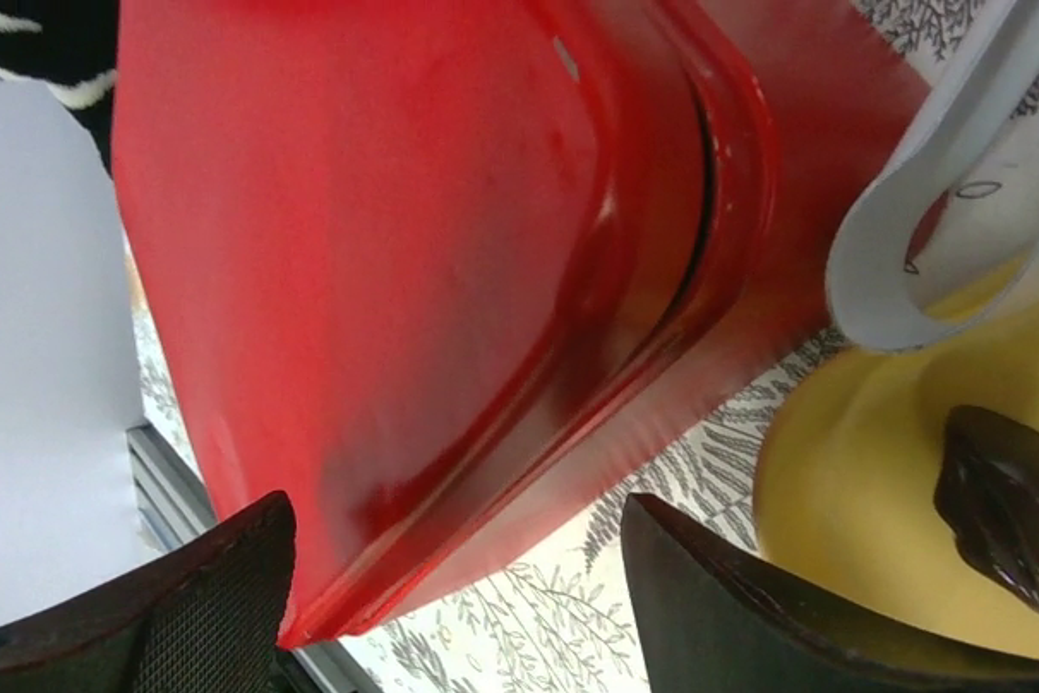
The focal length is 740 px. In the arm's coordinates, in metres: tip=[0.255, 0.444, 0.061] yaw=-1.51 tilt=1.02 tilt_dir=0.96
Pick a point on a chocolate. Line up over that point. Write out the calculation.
Chocolate: at (1020, 506)
Spot straight below the gripper: (460, 511)
Offset right in the image ≈ 0.080 m
Offset up in the image ≈ 0.017 m
Image right, in the arm's axes = (cos(yaw), sin(yaw)) = (cos(-1.51), sin(-1.51)) = (0.061, -0.998)
Image up, in the arm's axes = (-sin(yaw), cos(yaw)) = (0.998, 0.061)
Move = offset right × image right + offset up × image up = 0.080 × (0.061, -0.998) + 0.017 × (0.998, 0.061) = (0.022, -0.079) m
Goal = tip + move = (0.255, 0.444) + (0.022, -0.079) = (0.277, 0.365) m
Length of the move = √(0.022² + (-0.079)²) = 0.082 m
Lined up to begin with (within 0.02 m)? 0.082 ≥ 0.02, so no
